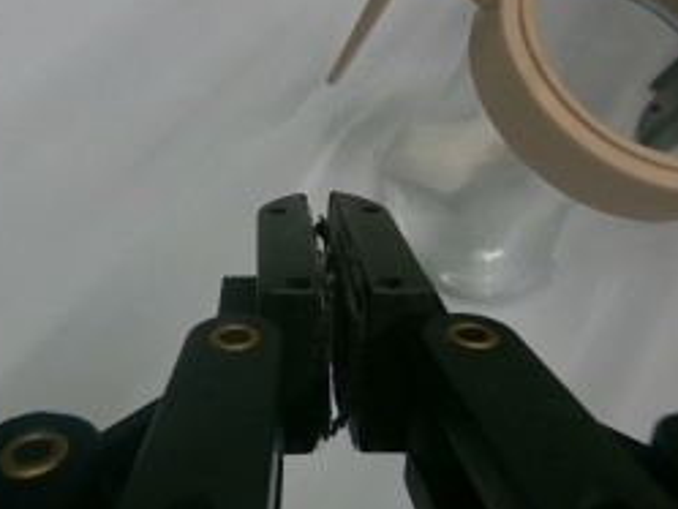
depth to the spot at pixel (x=55, y=404) (cm)	17
sensor-to-spot at pixel (x=140, y=47) distance (cm)	22
the spot at pixel (x=374, y=319) depth value (cm)	9
the spot at pixel (x=668, y=450) range from camera (cm)	6
range the spot at pixel (x=55, y=404) to the spot at pixel (x=289, y=129) (cm)	13
